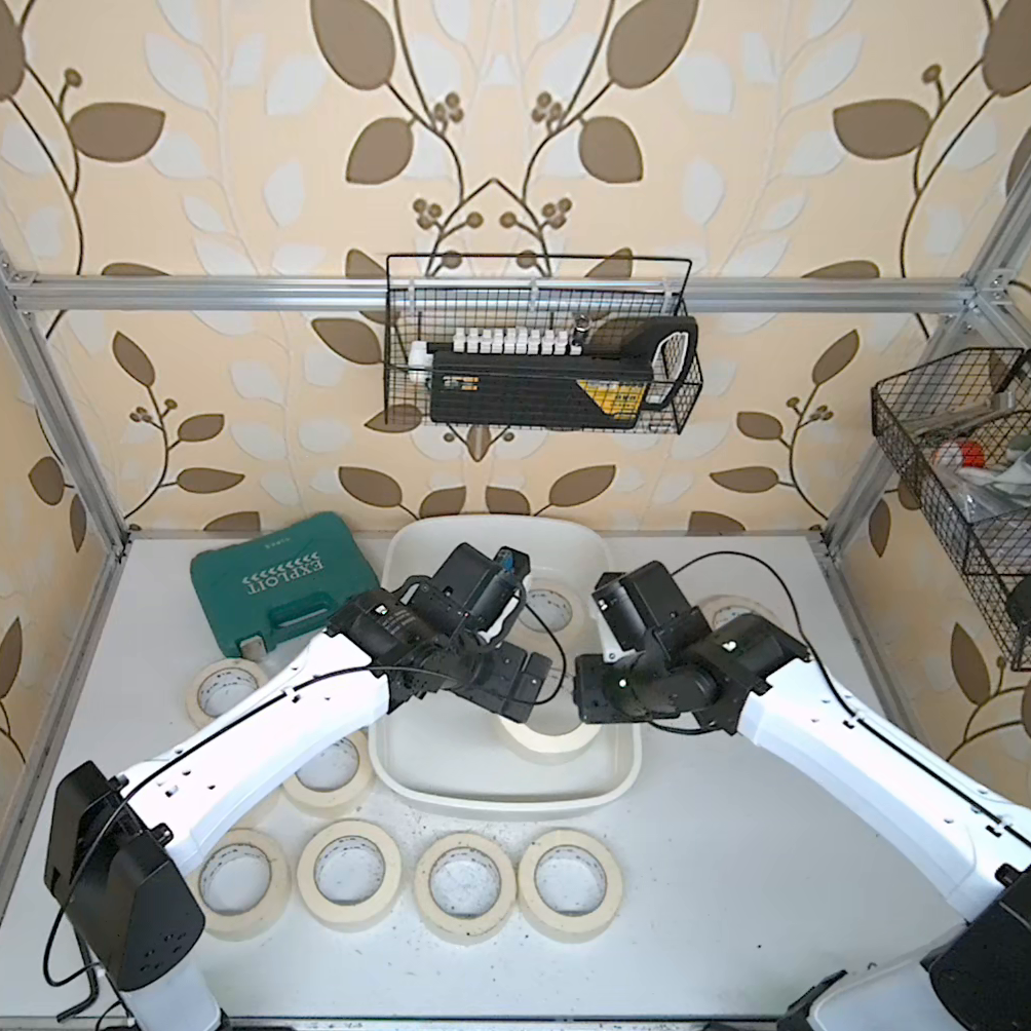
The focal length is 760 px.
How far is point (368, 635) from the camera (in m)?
0.548
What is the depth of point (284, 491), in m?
1.200
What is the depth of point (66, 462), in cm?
112.6
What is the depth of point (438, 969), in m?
0.819
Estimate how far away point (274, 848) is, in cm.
87.1
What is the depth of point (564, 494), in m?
1.207
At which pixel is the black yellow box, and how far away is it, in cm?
(626, 369), 85.0 cm
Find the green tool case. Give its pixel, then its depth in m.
(242, 587), 1.108 m
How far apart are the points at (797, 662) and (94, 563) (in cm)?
109.5
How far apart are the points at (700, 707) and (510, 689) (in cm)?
18.2
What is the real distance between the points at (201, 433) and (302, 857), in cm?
62.9
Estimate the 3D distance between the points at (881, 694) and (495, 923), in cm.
65.7
